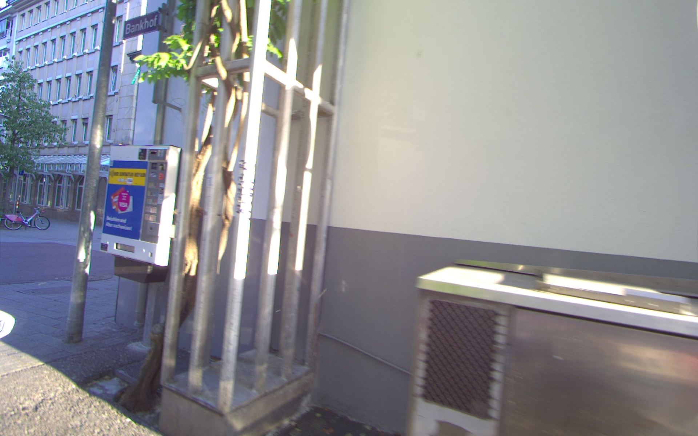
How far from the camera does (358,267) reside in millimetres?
2701

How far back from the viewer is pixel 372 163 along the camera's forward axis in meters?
2.72

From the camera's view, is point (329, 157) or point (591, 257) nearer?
point (591, 257)

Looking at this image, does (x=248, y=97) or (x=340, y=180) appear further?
(x=340, y=180)

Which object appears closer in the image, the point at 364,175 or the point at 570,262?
the point at 570,262

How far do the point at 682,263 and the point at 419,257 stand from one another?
139 centimetres

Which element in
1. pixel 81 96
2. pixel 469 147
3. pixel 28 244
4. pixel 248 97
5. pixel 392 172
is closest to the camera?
pixel 248 97

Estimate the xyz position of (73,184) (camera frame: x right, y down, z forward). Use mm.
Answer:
(-18633, -2842, 24173)

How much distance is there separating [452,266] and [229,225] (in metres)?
1.62

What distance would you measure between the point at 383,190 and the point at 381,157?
0.25 metres

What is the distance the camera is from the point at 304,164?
2553 mm

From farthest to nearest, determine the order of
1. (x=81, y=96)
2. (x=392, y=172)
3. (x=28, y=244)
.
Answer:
(x=81, y=96)
(x=28, y=244)
(x=392, y=172)

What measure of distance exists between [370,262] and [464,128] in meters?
1.11

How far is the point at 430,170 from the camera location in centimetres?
251

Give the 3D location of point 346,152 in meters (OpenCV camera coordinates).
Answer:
(-0.03, -0.57, 2.85)

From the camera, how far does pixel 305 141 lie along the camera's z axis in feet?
8.41

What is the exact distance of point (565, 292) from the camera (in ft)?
6.68

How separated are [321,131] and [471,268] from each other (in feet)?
5.21

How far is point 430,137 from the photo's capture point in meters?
2.52

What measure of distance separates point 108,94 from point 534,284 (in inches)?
164

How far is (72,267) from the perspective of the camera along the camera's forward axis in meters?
8.11

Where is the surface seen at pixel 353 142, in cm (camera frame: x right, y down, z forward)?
(3, -65, 284)

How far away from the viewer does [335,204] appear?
286cm
